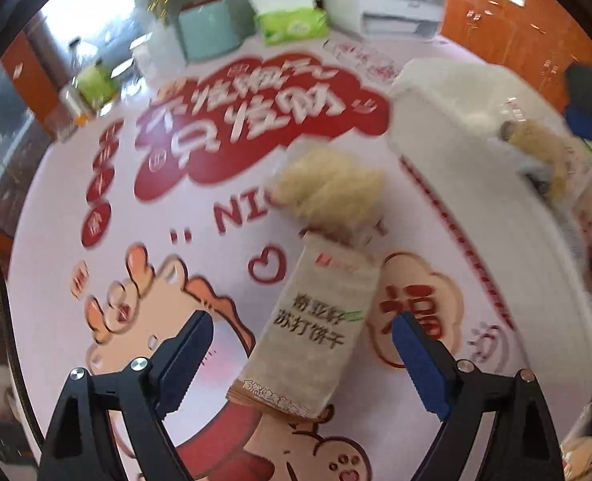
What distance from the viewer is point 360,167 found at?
0.583 ft

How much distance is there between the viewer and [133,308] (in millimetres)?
171

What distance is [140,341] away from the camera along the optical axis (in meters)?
0.159

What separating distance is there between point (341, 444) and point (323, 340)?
79 millimetres

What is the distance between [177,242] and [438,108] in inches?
9.04

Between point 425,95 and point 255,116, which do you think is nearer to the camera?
point 425,95

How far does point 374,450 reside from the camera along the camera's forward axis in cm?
11.6

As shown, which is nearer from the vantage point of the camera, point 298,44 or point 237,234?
point 237,234

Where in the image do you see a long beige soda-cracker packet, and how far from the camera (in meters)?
[313, 329], 0.143 meters

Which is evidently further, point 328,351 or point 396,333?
point 328,351

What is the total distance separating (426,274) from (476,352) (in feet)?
0.251

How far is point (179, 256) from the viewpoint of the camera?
0.188 meters

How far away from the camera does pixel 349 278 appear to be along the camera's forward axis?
156 mm

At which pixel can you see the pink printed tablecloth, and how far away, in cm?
[221,257], 18.5 cm

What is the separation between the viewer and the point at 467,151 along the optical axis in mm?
129

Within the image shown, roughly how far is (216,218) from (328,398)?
161 millimetres

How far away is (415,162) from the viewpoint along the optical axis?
0.648 feet

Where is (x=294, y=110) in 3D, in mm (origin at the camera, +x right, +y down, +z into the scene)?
(-2, -149, 257)

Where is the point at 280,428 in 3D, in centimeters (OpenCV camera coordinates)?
(-1.1, 12.4, 12.9)
